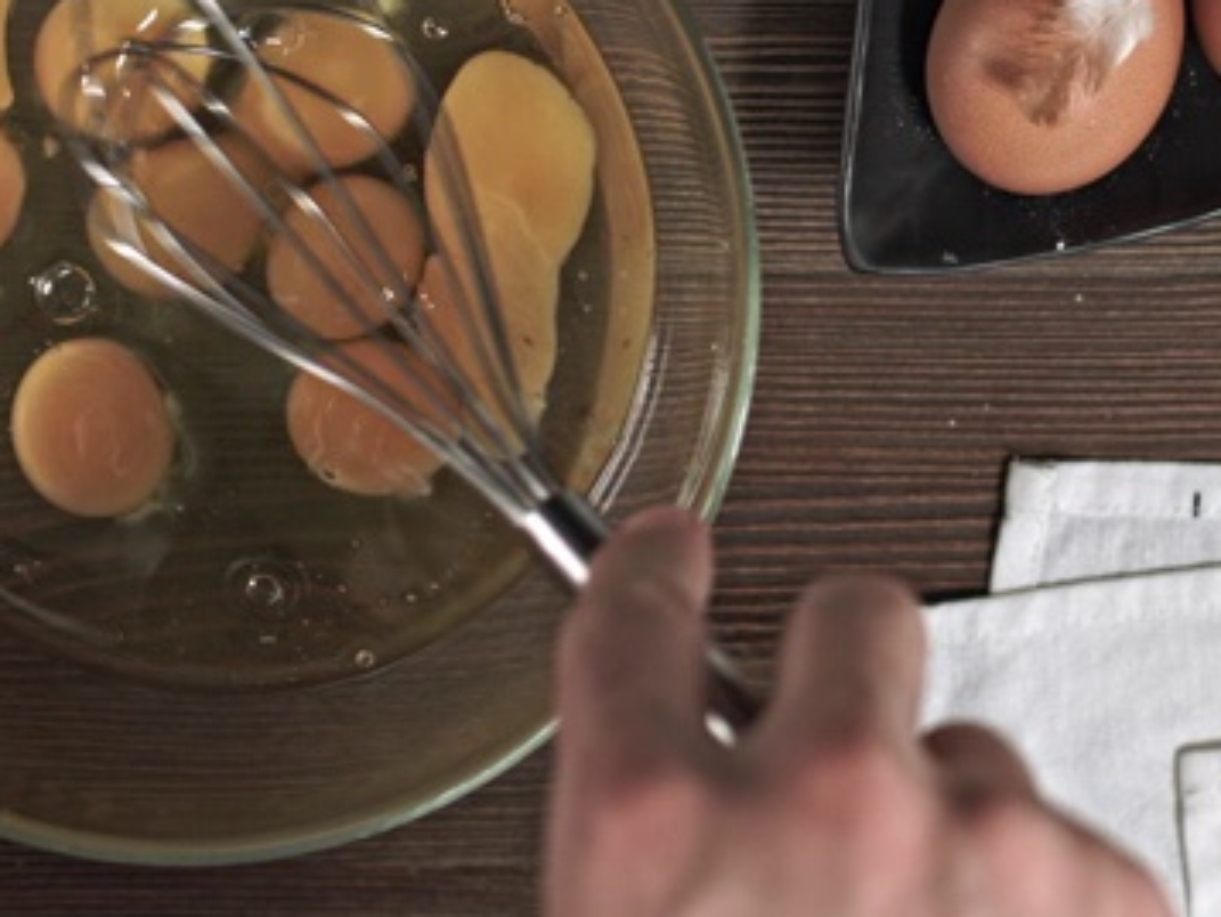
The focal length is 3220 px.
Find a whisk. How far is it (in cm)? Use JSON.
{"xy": [347, 241], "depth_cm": 61.0}
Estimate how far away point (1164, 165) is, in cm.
62.9
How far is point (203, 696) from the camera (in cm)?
61.8
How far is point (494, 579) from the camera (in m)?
0.615
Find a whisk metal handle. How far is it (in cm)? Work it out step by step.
Position in the image: (572, 562)
Edge pixels: (538, 508), (750, 723)
Size in the image = sqrt((750 - 538)**2 + (723 - 508)**2) = 302 px
Physical size ~ 4.5 cm
Distance = focal length * physical size / size in the image = 3220 * 4.5 / 302 = 48.0 cm
